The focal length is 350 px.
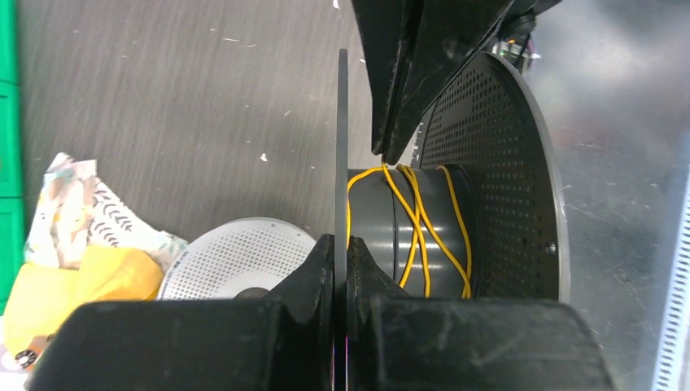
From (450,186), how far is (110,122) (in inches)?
16.50

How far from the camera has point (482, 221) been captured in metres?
0.156

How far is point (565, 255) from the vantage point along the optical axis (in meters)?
0.103

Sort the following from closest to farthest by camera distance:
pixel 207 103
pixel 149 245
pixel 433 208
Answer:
1. pixel 433 208
2. pixel 149 245
3. pixel 207 103

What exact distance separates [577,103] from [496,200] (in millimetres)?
517

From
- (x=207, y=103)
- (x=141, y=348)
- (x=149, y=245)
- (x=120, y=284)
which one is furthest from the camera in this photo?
(x=207, y=103)

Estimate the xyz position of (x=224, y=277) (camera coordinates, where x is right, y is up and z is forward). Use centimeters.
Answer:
(-12.7, -8.4, 37.3)

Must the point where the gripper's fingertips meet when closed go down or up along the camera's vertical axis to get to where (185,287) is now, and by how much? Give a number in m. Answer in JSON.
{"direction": "down", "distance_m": 0.076}

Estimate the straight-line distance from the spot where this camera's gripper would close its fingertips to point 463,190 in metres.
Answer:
0.066

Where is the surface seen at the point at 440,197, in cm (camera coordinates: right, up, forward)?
(4.6, 0.0, 16.8)

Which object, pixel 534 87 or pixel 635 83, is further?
pixel 635 83

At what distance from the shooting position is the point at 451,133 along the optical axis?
199 mm

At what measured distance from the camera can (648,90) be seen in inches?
22.29

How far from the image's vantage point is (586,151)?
0.541 meters

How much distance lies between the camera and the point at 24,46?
39.9 cm

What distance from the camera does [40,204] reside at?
1.190 feet

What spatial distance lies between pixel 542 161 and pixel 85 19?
51.5cm

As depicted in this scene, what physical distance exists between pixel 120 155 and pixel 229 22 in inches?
8.35

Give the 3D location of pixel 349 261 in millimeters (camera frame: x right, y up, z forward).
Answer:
(1, -20, 109)

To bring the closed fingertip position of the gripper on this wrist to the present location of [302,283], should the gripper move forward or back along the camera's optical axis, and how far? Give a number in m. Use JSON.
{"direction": "back", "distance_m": 0.061}

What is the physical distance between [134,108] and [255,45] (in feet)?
0.545

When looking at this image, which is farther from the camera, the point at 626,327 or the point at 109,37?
the point at 626,327

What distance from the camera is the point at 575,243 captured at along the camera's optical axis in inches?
21.06

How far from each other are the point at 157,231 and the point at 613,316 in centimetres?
67.0

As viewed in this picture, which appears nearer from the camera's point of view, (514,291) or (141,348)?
(141,348)

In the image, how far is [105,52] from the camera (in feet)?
1.359

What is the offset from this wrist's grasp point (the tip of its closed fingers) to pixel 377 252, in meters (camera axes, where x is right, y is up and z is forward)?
(0.017, -0.007, 0.009)
